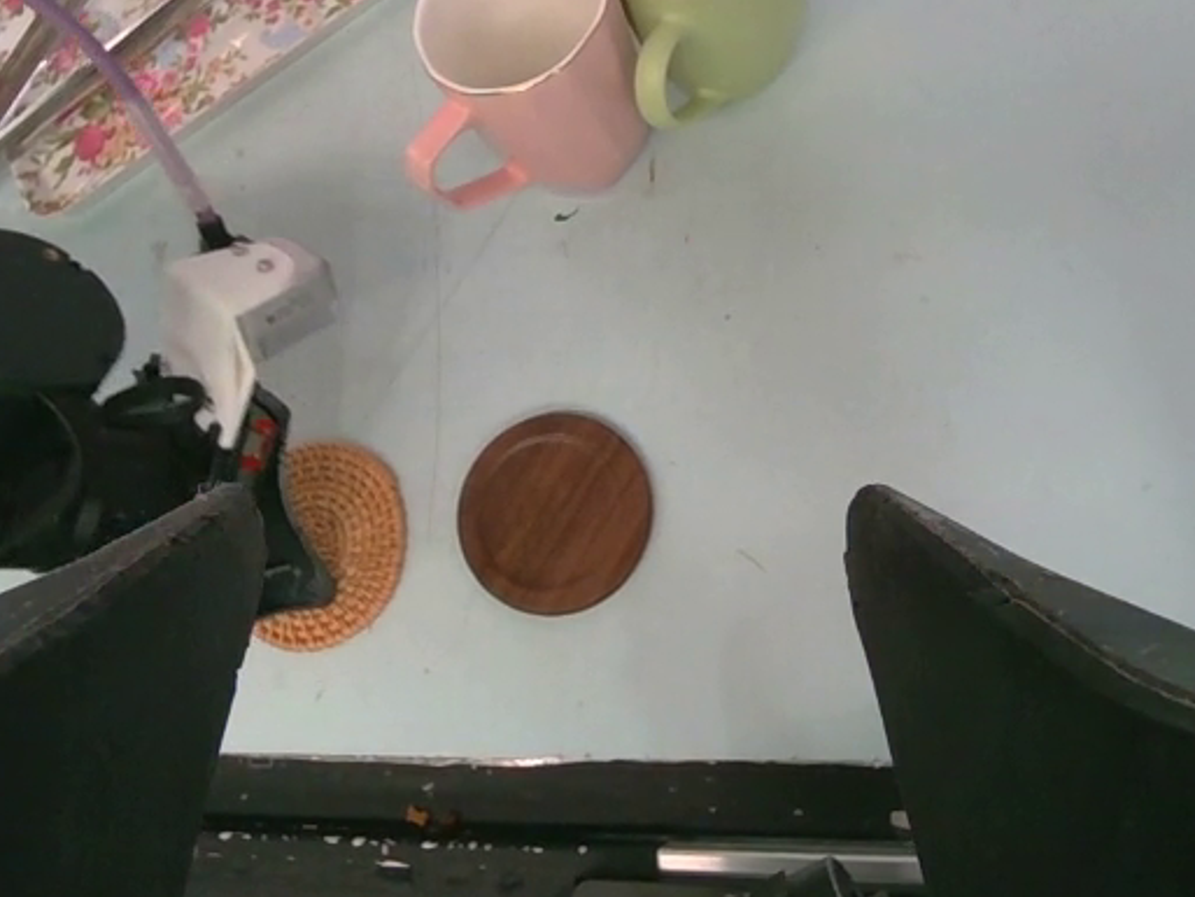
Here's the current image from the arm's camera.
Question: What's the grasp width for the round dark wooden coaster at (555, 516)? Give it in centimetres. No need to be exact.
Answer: 9

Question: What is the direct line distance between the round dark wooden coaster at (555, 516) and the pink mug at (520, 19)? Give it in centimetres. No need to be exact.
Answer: 22

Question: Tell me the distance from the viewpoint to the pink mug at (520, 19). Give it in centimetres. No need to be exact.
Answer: 43

